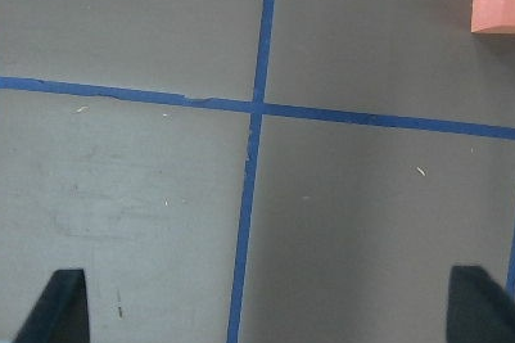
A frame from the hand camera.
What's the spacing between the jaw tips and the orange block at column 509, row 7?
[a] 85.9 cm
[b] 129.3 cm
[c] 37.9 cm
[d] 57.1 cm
[c]
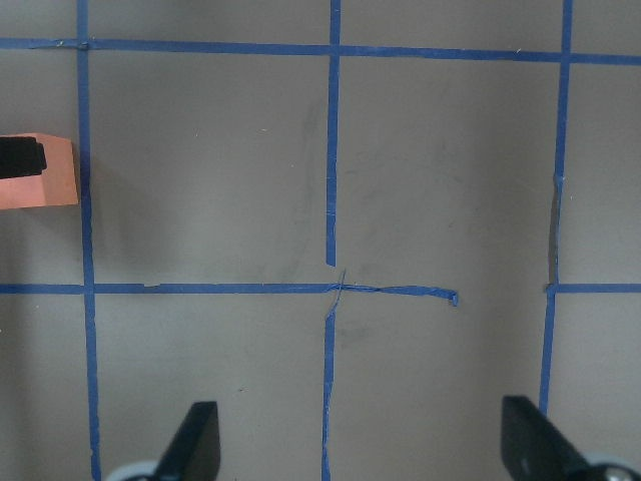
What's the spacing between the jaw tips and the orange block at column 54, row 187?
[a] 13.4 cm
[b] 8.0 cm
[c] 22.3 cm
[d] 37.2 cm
[d]
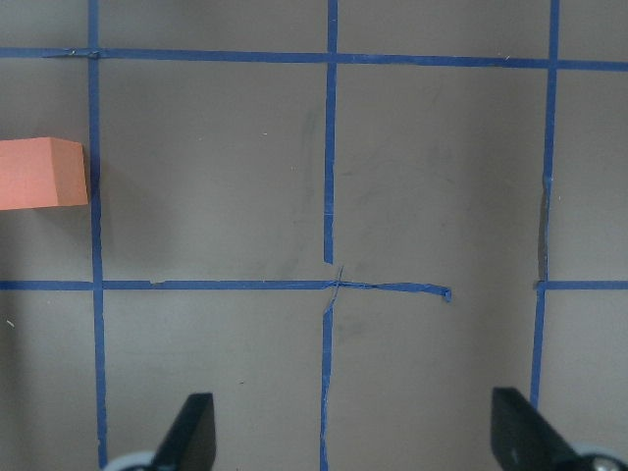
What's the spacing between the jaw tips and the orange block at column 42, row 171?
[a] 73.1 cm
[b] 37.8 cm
[b]
